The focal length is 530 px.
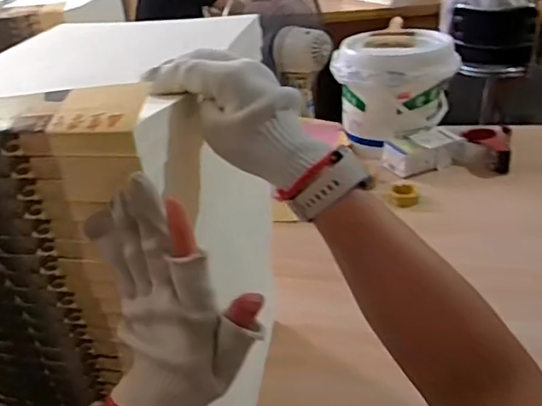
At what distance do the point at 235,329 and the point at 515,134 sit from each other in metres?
1.20

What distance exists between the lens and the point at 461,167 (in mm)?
1317

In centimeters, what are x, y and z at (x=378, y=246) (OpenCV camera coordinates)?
(7.4, 3.2, 39.8)

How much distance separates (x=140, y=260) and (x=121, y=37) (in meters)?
0.30

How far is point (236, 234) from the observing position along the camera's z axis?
0.97 metres

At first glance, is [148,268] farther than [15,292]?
No

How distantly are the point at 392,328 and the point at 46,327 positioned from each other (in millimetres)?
279

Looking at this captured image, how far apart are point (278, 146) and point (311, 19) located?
1.37m

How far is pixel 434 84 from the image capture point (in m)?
1.30

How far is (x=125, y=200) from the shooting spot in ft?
1.07

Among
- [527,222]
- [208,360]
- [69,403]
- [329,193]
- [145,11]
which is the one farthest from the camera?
[145,11]

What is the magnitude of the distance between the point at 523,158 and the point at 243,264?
69.2 cm

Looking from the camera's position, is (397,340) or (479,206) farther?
(479,206)

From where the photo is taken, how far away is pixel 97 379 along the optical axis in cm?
44.0

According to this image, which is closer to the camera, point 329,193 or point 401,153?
point 329,193

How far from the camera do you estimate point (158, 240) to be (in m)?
0.32

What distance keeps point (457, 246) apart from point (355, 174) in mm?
1027

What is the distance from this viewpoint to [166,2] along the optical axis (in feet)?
7.70

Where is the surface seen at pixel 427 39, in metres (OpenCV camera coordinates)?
(0.342, -0.368, 1.341)

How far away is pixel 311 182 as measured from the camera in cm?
38.8

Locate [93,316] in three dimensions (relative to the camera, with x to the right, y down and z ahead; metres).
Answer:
(-0.144, 0.091, 0.405)

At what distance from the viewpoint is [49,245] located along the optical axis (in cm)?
37.9

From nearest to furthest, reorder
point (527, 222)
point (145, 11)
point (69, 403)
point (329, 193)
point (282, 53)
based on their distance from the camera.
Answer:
point (329, 193) → point (69, 403) → point (527, 222) → point (282, 53) → point (145, 11)
